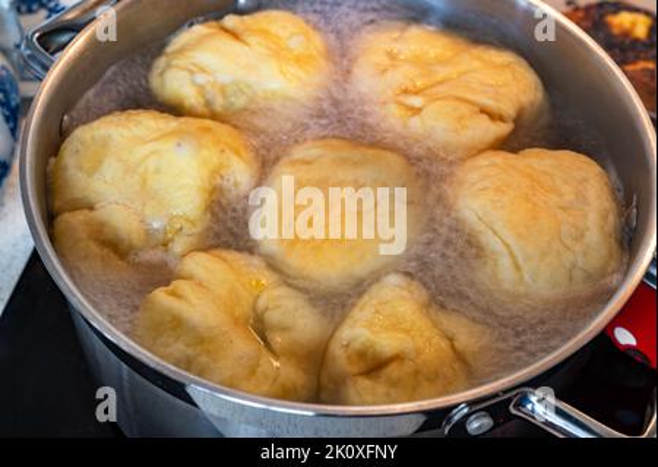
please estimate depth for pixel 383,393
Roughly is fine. 46 centimetres
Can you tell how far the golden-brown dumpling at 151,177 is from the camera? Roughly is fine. 51 centimetres
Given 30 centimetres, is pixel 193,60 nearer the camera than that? no
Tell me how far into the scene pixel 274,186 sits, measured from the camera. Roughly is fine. 51 centimetres
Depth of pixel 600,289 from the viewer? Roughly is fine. 50 centimetres
